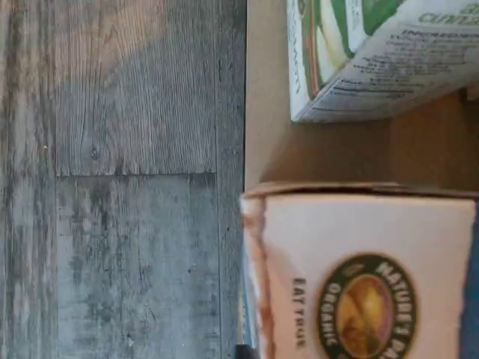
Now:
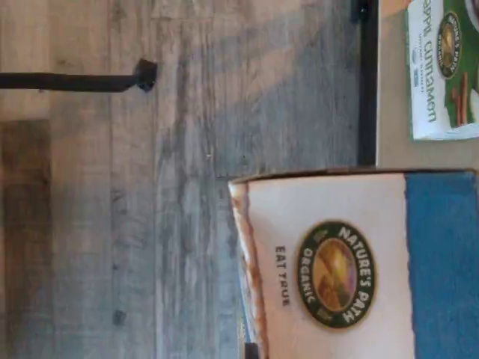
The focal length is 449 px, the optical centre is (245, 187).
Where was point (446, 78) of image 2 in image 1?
[301, 17]
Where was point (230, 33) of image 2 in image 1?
out of view
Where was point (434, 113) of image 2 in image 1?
[297, 76]
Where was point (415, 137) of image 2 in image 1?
[292, 119]
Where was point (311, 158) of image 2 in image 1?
[186, 150]
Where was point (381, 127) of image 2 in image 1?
[249, 103]
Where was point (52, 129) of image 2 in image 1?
out of view
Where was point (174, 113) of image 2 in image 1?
[1, 88]
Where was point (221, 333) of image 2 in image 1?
out of view
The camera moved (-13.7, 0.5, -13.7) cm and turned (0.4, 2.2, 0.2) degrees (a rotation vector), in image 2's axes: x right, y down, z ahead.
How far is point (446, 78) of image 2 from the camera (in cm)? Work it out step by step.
In image 1: (301, 17)
Lens distortion: small
With the camera's turn undone = (301, 17) rotated by (-0.4, -2.2, -0.2) degrees = (283, 21)
Disparity in x = 283 − 446 = -163 px
Pixels from centre = 283 − 245 = 38 px
Depth = (focal length × move right − pixels from centre × move ahead) / disparity = (449 × (-13.7) − 38 × (-13.7)) / (-163) = (-6151.3 − (-520.6)) / (-163) = -5630.7 / (-163) = 34.5 cm
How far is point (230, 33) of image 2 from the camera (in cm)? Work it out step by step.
In image 1: out of view, so can't triangulate
Depth ≈ 50.6 cm
